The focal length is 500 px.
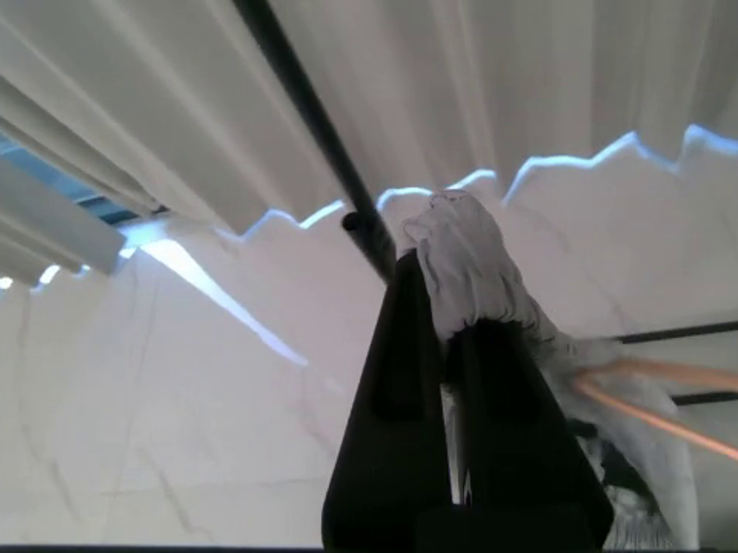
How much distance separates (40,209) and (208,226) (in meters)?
0.46

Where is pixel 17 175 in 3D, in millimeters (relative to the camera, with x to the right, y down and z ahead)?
(-962, -277, 1404)

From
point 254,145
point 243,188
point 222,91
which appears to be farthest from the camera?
point 243,188

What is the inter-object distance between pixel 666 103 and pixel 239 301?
121.6 cm

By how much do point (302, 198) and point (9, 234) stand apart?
35.40 inches

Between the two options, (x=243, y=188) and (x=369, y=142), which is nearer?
(x=369, y=142)

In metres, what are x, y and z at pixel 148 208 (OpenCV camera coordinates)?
(-0.706, -0.219, 1.633)

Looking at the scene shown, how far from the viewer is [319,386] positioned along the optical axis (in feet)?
4.20

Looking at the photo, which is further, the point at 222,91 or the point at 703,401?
the point at 222,91

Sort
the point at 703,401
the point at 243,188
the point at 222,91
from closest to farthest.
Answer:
the point at 703,401
the point at 222,91
the point at 243,188

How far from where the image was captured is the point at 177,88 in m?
1.13

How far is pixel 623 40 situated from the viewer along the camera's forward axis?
3.248 ft

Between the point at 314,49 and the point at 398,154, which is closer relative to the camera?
the point at 314,49

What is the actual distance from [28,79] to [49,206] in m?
0.47

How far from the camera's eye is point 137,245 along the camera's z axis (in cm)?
170.3

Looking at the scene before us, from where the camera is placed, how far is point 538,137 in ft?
4.09

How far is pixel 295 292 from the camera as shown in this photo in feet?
4.68

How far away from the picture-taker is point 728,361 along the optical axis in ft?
3.24

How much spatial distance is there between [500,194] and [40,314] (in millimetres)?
1548

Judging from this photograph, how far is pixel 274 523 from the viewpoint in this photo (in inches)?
45.83

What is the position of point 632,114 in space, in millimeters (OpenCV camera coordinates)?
(646, -396, 1183)

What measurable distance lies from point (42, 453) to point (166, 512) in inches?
19.14

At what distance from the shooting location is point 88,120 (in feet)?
4.05
